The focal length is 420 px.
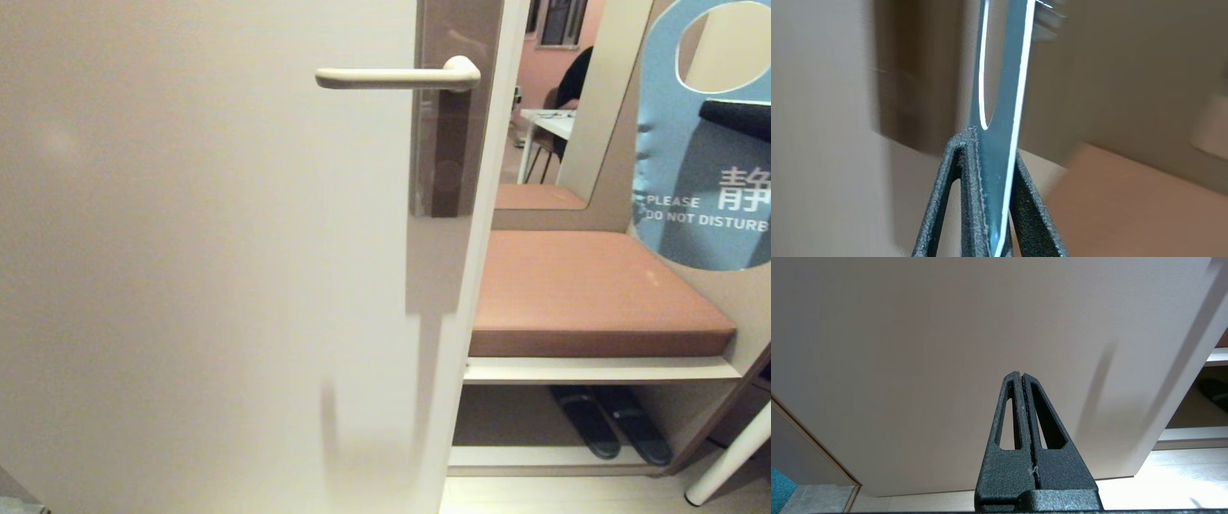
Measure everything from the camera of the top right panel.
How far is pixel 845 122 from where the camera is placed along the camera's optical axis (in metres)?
0.38

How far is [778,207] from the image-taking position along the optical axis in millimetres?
543

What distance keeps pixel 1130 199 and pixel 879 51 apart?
63.8 centimetres

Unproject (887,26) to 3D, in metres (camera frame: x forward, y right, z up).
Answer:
(0.281, -0.075, 0.068)

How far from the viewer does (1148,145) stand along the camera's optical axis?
0.90m

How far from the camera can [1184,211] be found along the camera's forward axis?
2.645 feet

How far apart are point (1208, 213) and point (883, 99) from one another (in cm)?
70.2

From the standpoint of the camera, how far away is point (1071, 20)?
0.86m

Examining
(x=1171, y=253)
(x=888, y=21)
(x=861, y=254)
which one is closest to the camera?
(x=888, y=21)

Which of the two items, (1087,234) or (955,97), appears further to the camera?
(1087,234)

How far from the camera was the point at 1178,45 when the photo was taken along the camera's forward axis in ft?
2.61

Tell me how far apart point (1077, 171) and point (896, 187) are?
528mm

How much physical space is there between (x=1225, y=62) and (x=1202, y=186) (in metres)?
0.25

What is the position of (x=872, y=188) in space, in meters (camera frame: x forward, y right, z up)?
(0.415, -0.131, -0.061)

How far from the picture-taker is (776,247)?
0.62 meters

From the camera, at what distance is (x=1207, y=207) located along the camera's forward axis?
82.2 cm

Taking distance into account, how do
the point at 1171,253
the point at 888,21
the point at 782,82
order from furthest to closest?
the point at 1171,253 → the point at 782,82 → the point at 888,21

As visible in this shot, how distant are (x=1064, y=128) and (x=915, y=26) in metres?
0.74

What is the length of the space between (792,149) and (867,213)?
11.6 centimetres

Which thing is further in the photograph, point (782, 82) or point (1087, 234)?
point (1087, 234)

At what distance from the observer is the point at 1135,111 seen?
2.905 ft

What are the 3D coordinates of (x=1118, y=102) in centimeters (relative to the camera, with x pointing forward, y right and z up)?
(89.3, 23.3, 5.1)
